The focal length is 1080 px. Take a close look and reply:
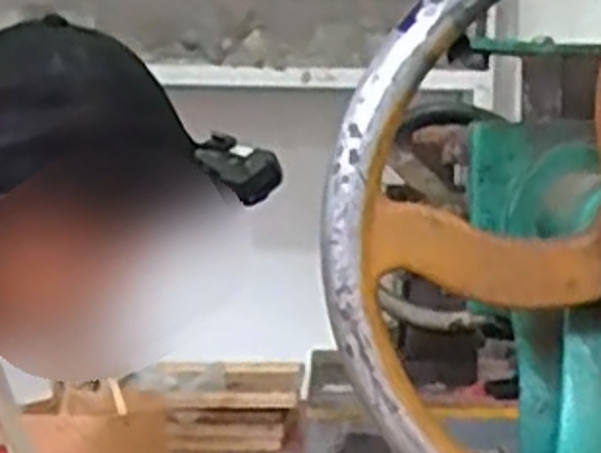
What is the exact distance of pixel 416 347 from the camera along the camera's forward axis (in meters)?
1.785

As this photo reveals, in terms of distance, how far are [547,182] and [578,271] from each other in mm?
215

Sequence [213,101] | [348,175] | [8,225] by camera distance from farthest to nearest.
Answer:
[213,101] → [8,225] → [348,175]

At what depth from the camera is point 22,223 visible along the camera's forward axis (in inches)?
27.36

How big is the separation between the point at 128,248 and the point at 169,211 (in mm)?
46

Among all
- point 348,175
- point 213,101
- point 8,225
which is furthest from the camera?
point 213,101

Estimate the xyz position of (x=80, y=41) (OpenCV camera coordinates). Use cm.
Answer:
(-15.1, -12.8, 77.0)

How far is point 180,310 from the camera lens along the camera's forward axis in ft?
2.830

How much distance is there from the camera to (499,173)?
828mm

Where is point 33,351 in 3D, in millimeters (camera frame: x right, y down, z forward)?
(-190, 90, 797)

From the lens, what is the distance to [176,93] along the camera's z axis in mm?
2556

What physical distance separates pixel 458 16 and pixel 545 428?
0.322 m

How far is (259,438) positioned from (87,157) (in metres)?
1.481

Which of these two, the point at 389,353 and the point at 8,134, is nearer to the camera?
the point at 389,353

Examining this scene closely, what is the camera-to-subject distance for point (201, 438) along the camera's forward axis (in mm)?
2221

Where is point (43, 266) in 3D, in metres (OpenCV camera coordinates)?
(-0.169, 0.026, 0.736)

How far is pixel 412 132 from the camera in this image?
1.740 meters

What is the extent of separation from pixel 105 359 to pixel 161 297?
6.3 centimetres

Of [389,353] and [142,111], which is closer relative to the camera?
[389,353]

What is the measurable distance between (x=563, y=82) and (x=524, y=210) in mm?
111

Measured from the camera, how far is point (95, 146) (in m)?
0.773

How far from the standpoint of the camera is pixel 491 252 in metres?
0.615
